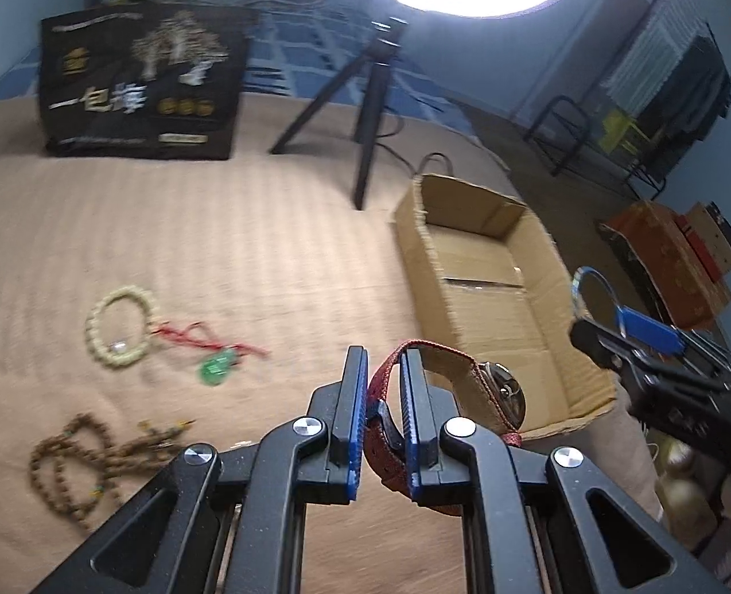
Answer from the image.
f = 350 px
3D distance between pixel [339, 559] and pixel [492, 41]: 2061 millimetres
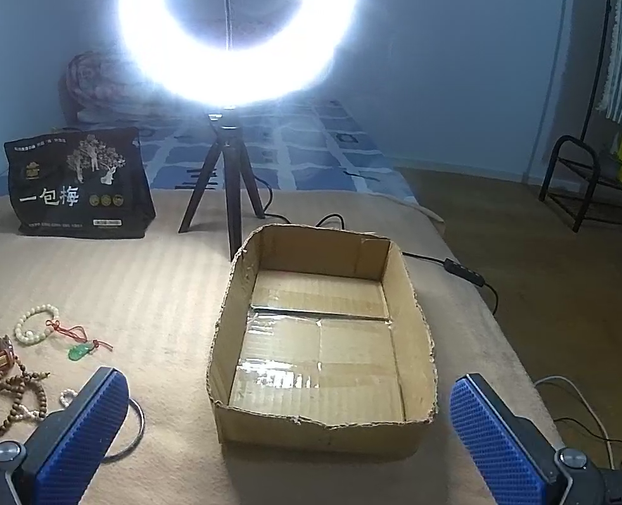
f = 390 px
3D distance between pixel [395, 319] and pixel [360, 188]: 417 millimetres
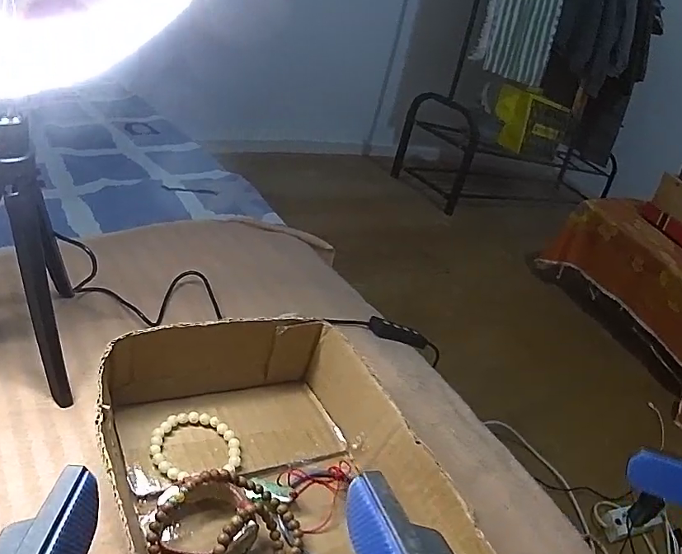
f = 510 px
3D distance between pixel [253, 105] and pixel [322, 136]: 353 millimetres
